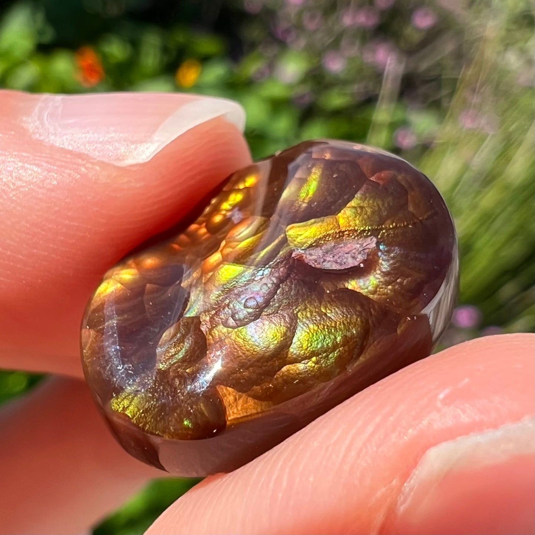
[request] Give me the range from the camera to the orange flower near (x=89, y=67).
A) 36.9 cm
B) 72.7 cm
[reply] B
